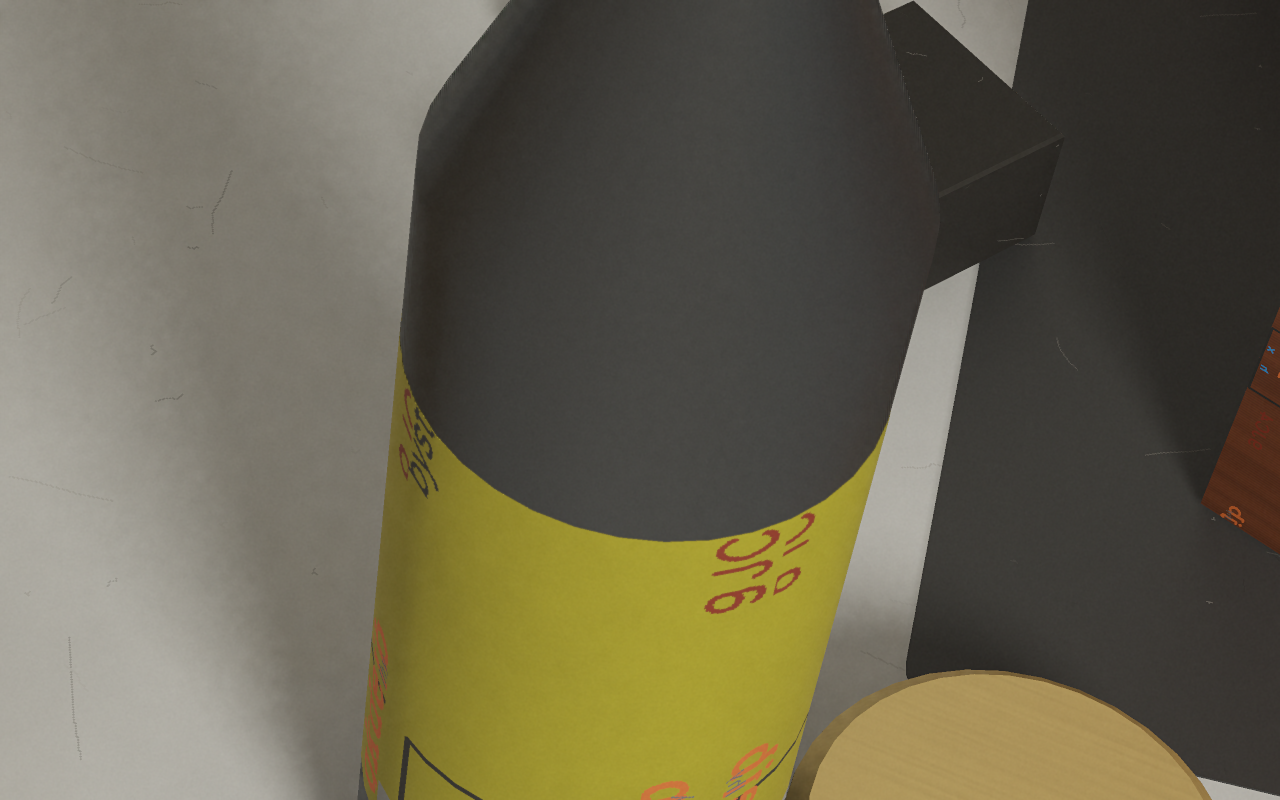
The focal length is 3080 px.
Which is more close to camera, the surface at (x=97, y=229) or the surface at (x=631, y=298)? Answer in a sentence.
=> It looks like the surface at (x=631, y=298) is nearer.
State how much farther from the camera the surface at (x=1069, y=333) is than the surface at (x=633, y=698). (in cm) Answer in a sentence.
=> The gap is 21.9 centimetres.
Along the viewing direction, how far away is the surface at (x=964, y=73)? (in cm) Tell me briefly.
=> Around 69.6 centimetres.
If you stretched a string from the surface at (x=1069, y=333) straight to the surface at (x=633, y=698), how long would it be? (in cm) Tell me briefly.
=> ~24.7 centimetres
